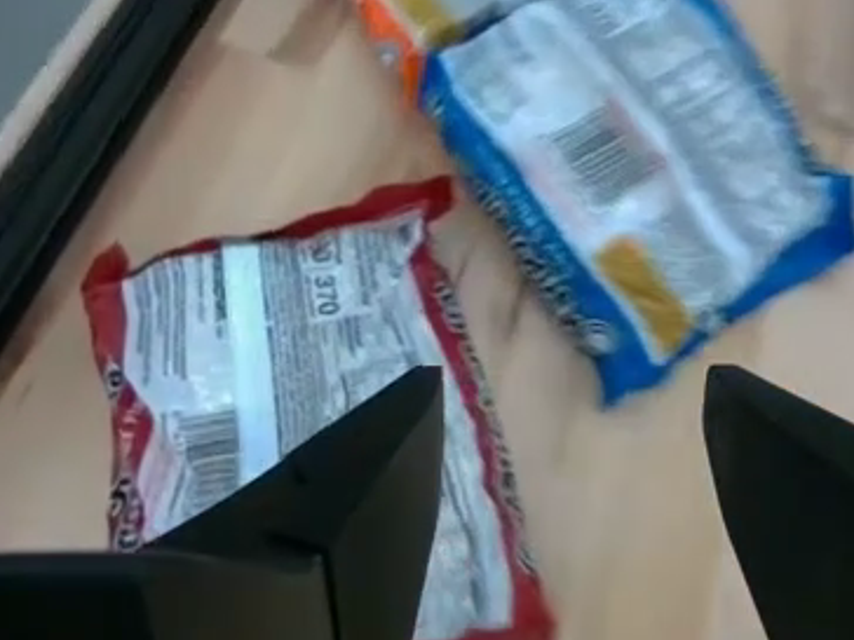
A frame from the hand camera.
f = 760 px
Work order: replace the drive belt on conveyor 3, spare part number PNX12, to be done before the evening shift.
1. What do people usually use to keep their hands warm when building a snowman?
Gloves or mittens
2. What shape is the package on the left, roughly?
It is roughly rectangular.
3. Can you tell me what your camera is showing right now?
I see plastic packages lying on a light wooden surface, with dark gripper fingers at the bottom of the view.
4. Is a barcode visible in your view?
Yes, there is.
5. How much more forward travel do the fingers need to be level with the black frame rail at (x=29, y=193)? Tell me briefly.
About 16.8 cm along the axis.
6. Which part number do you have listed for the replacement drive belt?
PNX12
